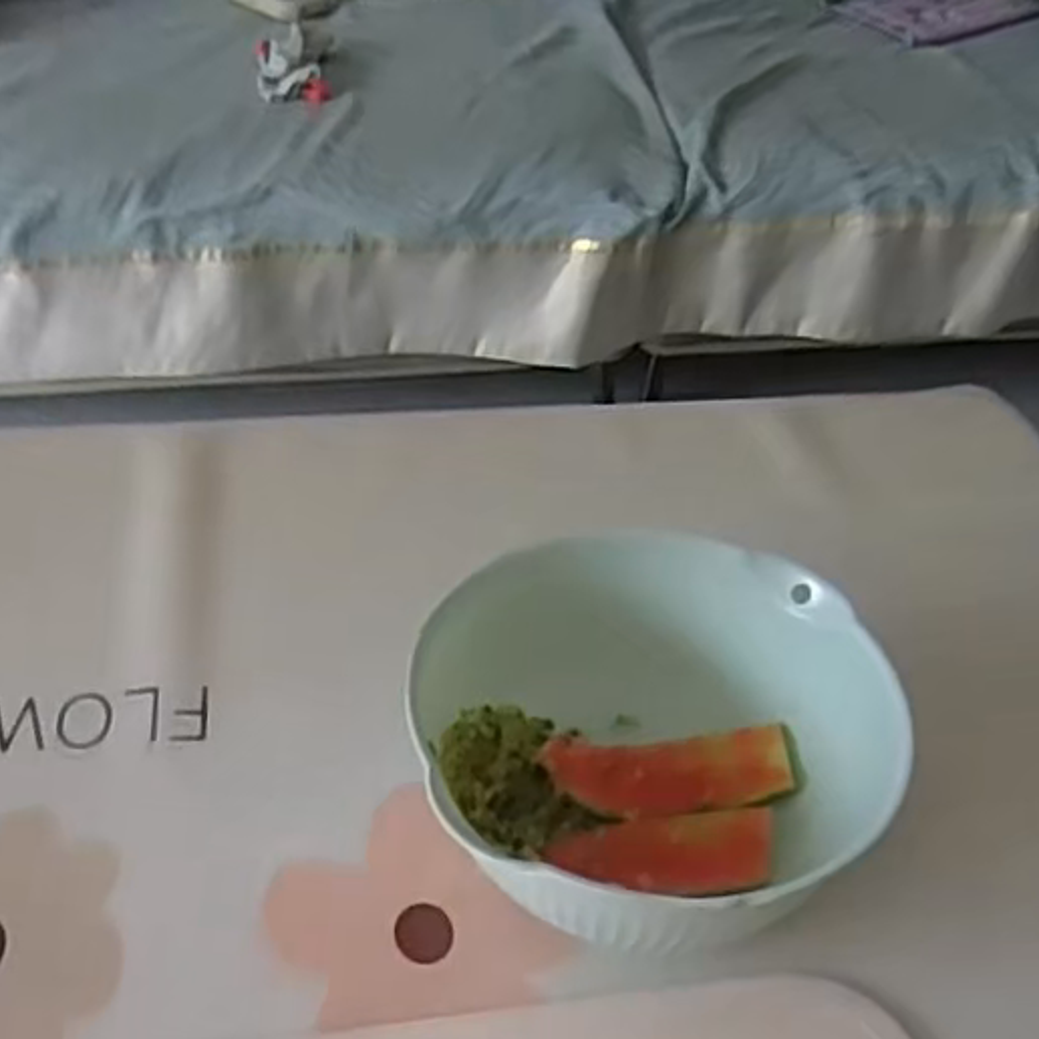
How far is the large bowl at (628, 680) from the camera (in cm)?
59.1
